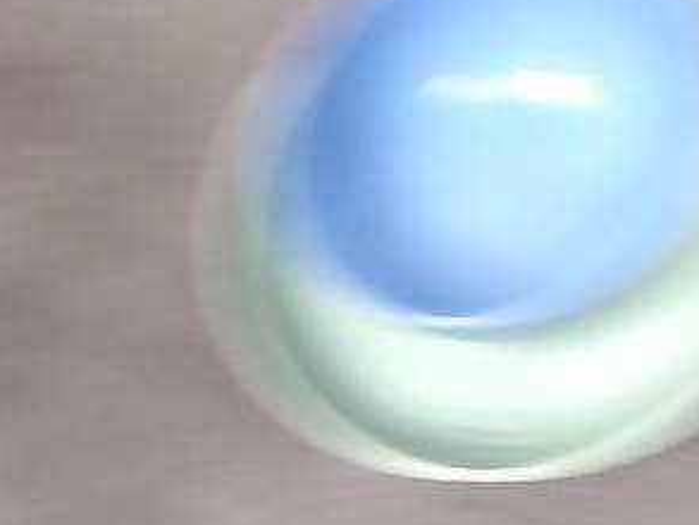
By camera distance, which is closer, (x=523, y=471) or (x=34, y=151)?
(x=523, y=471)

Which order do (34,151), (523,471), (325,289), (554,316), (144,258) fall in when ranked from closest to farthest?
(523,471), (554,316), (325,289), (144,258), (34,151)

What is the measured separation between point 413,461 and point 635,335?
81 millimetres

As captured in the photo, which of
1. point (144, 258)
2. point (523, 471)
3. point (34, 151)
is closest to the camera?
point (523, 471)

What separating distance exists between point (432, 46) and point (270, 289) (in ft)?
0.33

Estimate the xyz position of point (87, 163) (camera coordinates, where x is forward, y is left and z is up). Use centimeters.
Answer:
(44.3, 9.9, 3.7)

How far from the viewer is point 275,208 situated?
1.238 feet

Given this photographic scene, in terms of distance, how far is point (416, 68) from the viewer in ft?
1.24

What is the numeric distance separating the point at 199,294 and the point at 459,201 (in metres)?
0.10

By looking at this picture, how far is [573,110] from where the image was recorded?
37.9 cm

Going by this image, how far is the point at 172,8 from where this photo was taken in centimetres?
46.6

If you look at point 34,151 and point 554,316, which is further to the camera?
point 34,151

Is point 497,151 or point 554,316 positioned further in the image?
point 497,151

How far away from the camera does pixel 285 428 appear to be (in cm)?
36.4

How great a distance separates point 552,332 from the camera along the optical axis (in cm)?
34.3

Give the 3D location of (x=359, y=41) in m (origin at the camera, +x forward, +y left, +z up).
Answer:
(0.374, -0.004, 0.073)

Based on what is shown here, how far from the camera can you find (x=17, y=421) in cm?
40.0

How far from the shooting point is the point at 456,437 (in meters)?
0.33

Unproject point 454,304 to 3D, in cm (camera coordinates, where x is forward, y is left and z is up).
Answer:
(34.8, -3.4, -1.3)

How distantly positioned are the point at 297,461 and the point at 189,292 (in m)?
0.08

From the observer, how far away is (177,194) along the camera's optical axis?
1.383 feet

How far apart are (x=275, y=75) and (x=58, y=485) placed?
6.79 inches

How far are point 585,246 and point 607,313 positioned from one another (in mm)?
28
